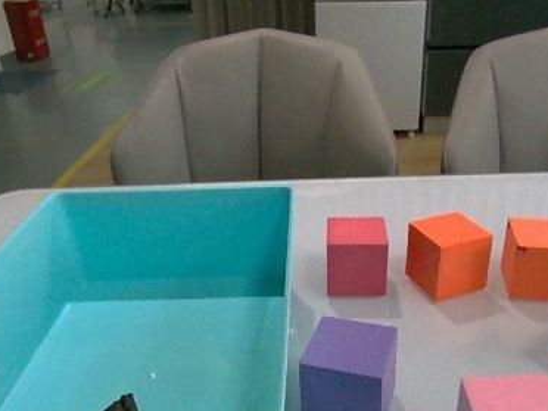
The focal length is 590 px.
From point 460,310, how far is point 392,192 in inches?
11.56

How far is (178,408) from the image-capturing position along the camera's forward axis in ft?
1.474

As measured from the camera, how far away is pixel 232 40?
3.563 ft

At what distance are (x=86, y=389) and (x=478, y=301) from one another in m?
0.367

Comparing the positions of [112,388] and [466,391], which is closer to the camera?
[466,391]

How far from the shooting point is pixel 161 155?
1037 millimetres

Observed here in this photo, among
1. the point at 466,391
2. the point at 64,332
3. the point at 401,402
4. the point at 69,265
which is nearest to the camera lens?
the point at 466,391

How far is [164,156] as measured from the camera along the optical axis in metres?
1.040

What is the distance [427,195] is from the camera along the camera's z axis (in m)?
0.800

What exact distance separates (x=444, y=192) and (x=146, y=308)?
44.3 centimetres

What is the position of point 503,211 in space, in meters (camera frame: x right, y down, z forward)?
(0.295, 0.007, 0.742)

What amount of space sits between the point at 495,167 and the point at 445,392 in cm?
63.2

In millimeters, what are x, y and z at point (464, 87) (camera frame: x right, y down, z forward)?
(327, -201, 1011)

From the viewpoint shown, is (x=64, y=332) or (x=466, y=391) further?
(x=64, y=332)

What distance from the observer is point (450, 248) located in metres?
0.535

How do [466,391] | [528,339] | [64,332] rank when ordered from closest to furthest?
[466,391] → [528,339] → [64,332]

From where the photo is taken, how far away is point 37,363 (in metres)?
0.511

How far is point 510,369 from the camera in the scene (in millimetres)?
467

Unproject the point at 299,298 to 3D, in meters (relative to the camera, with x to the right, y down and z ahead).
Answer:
(0.026, 0.094, 0.586)

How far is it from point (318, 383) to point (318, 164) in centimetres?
66.5

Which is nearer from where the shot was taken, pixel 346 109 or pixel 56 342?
pixel 56 342

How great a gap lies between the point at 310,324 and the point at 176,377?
134 mm

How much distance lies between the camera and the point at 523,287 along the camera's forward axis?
21.45 inches
